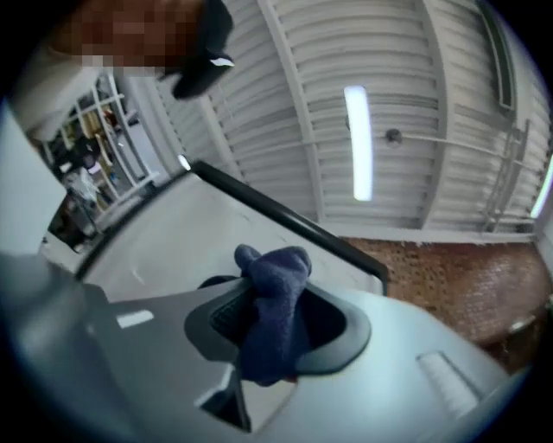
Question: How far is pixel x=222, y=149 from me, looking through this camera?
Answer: approximately 1.99 m

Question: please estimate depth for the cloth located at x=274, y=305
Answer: approximately 0.08 m

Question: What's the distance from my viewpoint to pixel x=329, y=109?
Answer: approximately 1.15 m

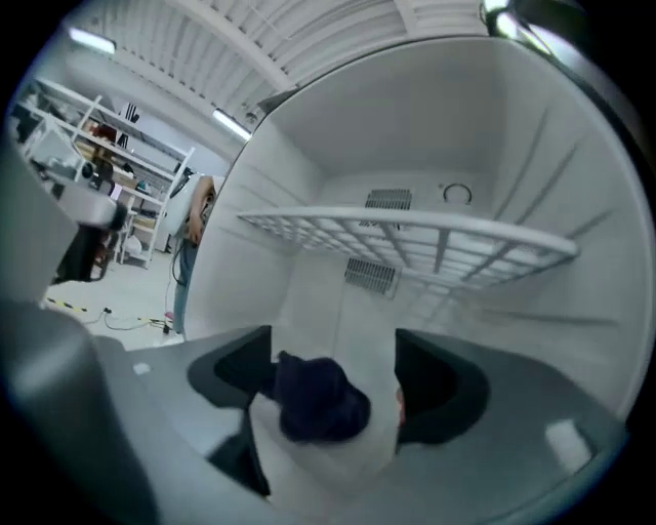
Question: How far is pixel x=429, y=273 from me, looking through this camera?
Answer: approximately 0.19 m

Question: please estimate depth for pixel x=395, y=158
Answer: approximately 0.23 m

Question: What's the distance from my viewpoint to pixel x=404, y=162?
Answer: approximately 0.23 m

